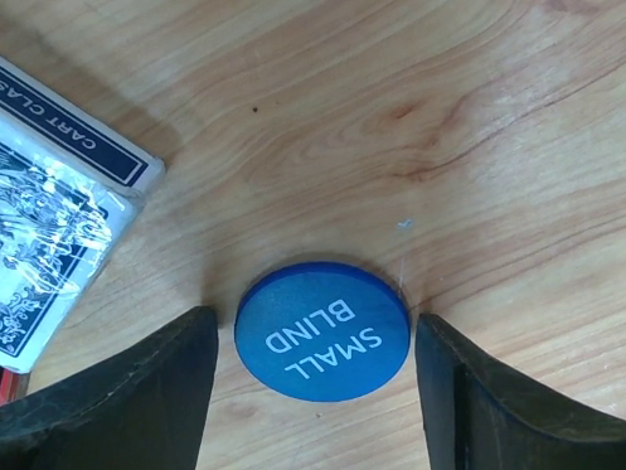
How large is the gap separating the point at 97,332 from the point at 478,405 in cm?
11.5

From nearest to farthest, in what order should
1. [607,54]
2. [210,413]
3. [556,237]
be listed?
[607,54] < [556,237] < [210,413]

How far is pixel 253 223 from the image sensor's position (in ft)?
0.442

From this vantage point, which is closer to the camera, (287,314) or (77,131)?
(77,131)

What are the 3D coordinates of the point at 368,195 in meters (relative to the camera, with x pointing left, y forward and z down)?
(-0.013, 0.129, -0.009)

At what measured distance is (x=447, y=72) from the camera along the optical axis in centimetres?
11.3

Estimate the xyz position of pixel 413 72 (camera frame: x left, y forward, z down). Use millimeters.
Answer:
(-21, 114, -34)

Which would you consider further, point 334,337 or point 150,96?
point 334,337

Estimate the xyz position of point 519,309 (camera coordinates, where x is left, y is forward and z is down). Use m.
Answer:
(-0.056, 0.144, 0.020)

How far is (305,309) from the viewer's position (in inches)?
5.60

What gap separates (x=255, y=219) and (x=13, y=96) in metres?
0.057

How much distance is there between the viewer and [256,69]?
11.5cm

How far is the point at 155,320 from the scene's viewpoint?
15.3cm

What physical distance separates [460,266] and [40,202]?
0.098 meters

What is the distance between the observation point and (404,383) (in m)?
0.161

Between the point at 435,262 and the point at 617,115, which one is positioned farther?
the point at 435,262

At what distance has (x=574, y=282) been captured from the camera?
0.139m

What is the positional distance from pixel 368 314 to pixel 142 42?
0.083 m

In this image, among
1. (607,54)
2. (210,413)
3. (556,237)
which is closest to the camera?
(607,54)

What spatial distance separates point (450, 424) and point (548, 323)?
67 millimetres

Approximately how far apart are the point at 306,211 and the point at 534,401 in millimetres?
70

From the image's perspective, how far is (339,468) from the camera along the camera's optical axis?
183 mm

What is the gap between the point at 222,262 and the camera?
14.1 cm
